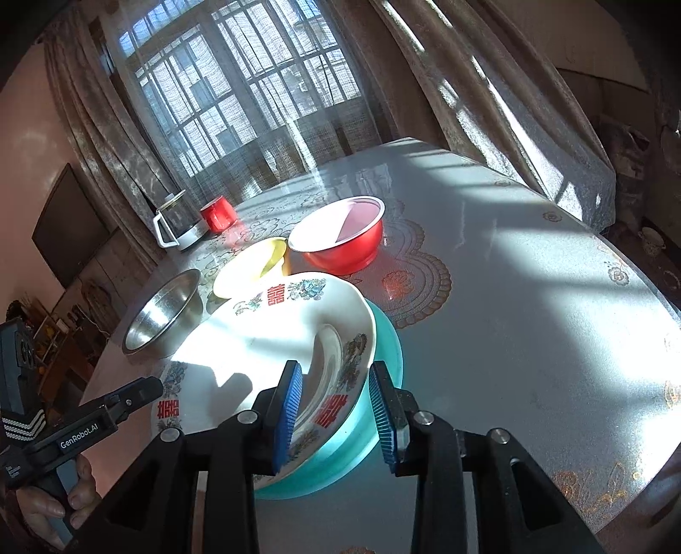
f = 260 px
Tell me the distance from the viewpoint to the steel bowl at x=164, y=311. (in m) 0.385 m
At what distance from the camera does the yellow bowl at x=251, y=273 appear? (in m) 0.368 m
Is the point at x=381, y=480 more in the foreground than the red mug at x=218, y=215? yep
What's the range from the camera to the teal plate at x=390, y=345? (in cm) 18.5 cm
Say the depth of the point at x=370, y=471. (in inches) 5.4 in
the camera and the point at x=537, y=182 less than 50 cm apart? nope
